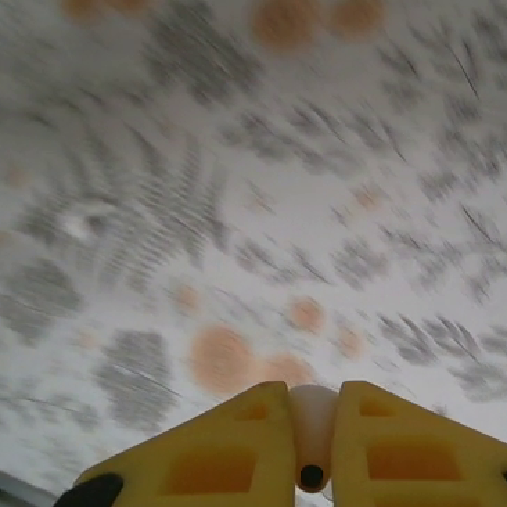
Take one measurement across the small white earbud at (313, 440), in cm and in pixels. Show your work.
Actual size ≈ 1.6 cm
Endpoints: (313, 385), (313, 492)
Size in pixels = 492 − 385 = 107 px
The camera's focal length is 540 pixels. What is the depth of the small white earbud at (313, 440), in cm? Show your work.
Depth = focal length × actual size ÷ size in pixels = 540 × 1.6 ÷ 107 = 8.1 cm
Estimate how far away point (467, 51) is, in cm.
26.5
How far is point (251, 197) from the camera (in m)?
0.30
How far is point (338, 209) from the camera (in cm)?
28.4
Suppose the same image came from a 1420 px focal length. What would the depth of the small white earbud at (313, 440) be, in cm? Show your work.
Depth = focal length × actual size ÷ size in pixels = 1420 × 1.6 ÷ 107 = 21.2 cm
